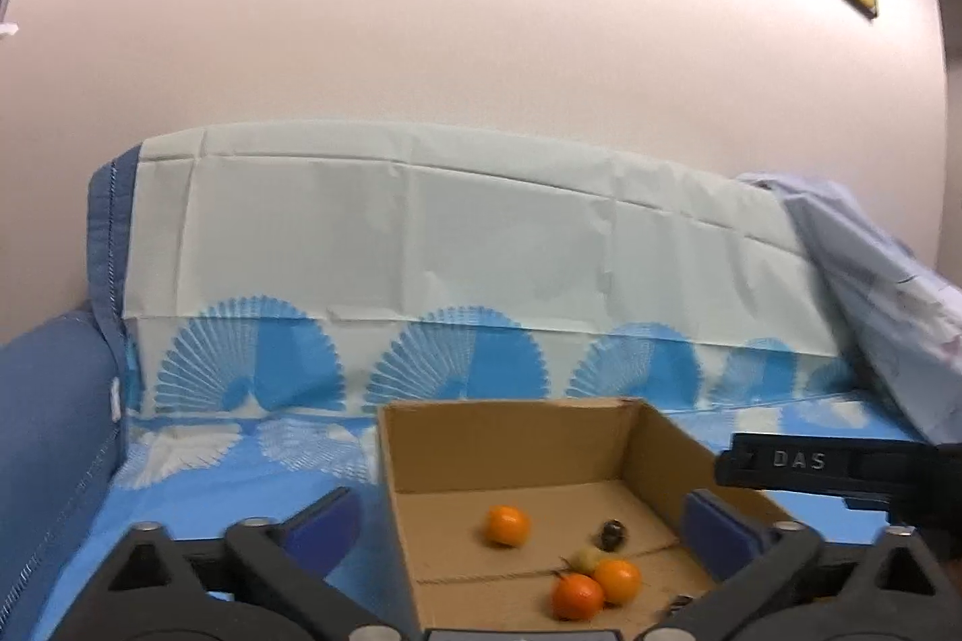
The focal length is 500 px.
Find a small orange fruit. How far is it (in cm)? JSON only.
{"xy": [507, 526], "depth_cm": 43.8}
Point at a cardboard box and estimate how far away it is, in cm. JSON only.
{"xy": [578, 464], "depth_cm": 55.1}
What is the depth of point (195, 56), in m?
0.580
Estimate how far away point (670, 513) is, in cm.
48.6
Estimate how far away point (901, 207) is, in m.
1.302
